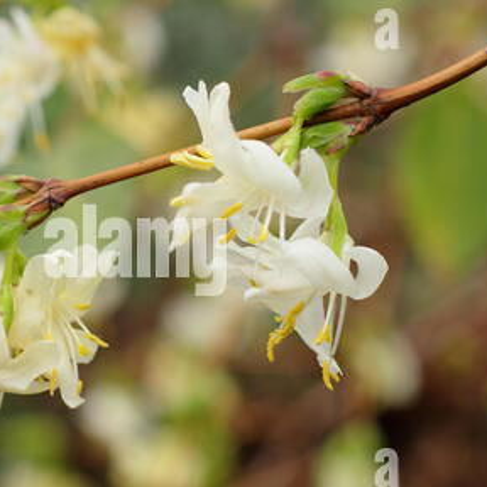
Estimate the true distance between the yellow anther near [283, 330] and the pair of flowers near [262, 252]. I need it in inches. 0.3 inches or so.
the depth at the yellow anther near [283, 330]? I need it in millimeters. 168 millimeters from the camera.
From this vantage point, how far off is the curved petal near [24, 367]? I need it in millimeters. Close to 171 millimeters.
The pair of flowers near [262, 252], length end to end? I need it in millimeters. It's 34 millimeters long.
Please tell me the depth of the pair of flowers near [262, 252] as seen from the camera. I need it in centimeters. 16.6 centimeters or so.
